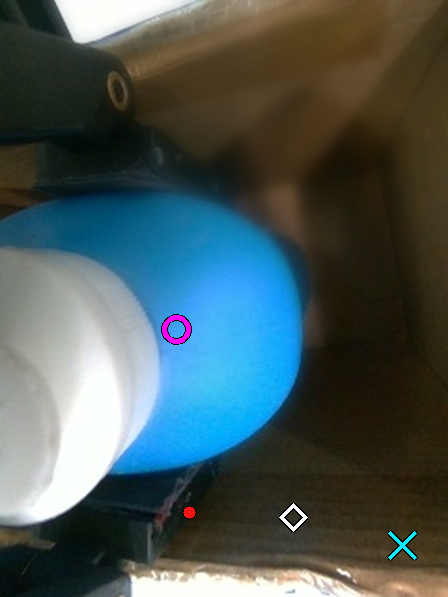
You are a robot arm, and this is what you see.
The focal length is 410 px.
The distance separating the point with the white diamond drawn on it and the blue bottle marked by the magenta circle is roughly 5.1cm.
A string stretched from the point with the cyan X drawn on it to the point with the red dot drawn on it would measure 4.0cm.
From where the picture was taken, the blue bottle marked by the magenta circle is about 6.9cm away.
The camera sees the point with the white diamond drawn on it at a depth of 8.8cm.
